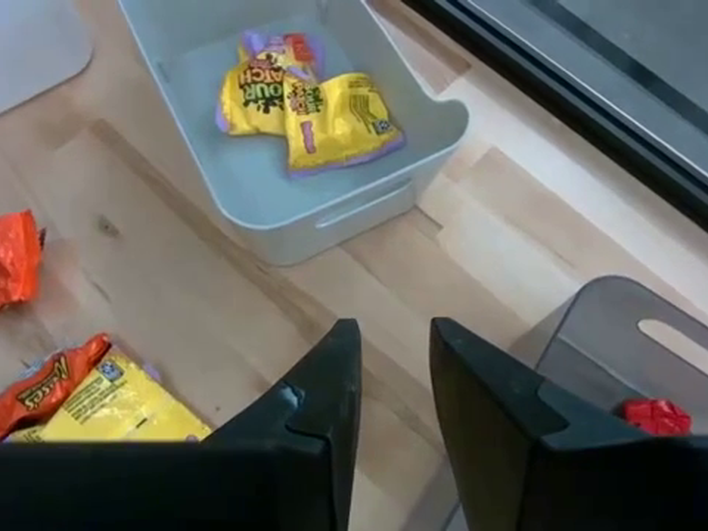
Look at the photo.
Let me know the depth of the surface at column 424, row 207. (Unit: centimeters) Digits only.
31.8
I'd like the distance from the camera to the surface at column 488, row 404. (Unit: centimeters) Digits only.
7.7
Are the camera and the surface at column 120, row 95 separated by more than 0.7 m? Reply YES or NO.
NO
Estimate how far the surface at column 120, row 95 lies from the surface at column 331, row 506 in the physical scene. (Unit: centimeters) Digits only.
34.6
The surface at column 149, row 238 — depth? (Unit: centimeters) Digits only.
29.9
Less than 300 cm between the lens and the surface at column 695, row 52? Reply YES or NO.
YES
